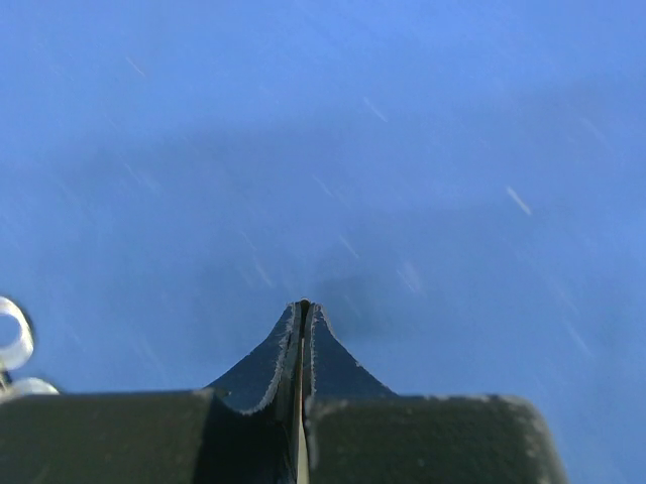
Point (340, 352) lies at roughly 9.7 centimetres from the camera.
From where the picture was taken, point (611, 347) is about 17.2 centimetres away.
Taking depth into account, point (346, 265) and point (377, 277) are 1.4 centimetres apart.
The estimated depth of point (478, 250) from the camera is 16.7 centimetres.
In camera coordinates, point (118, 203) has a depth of 16.6 centimetres.
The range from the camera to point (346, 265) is 16.8 centimetres.
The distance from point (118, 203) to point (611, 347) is 22.4 centimetres.
